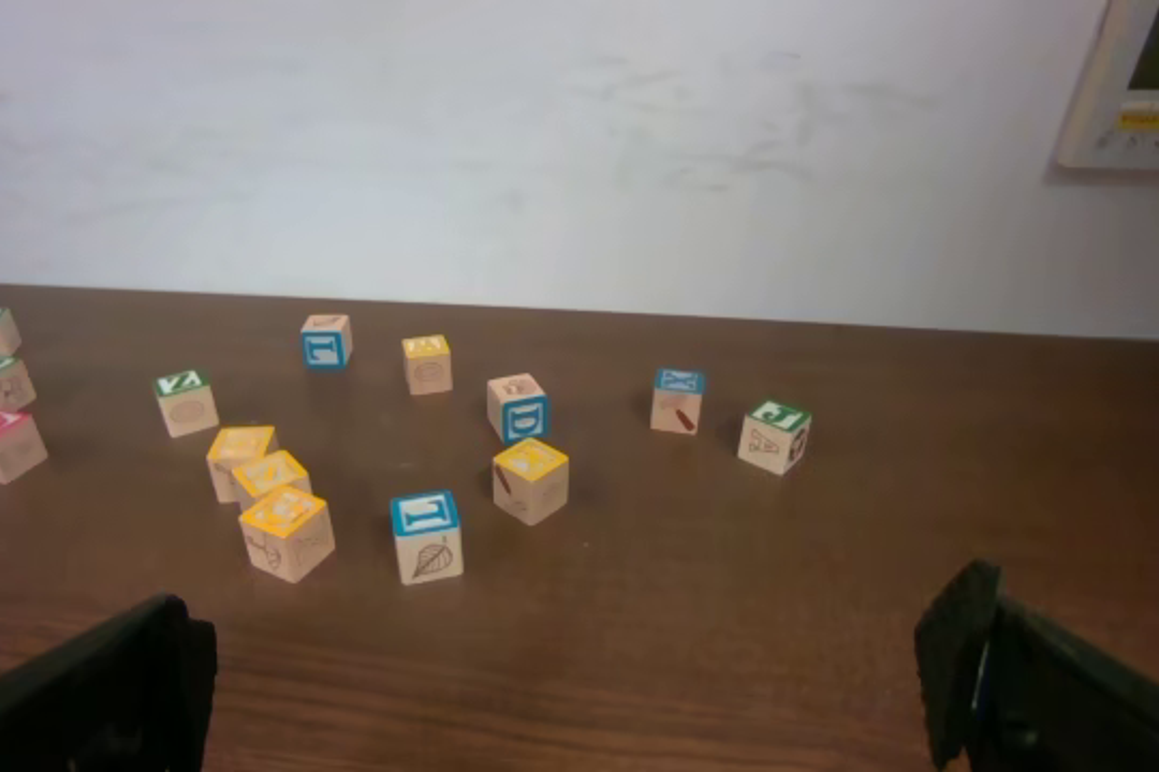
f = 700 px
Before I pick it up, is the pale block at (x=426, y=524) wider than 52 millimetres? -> Nope
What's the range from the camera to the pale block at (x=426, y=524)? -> The pale block at (x=426, y=524) sits about 32 centimetres away.
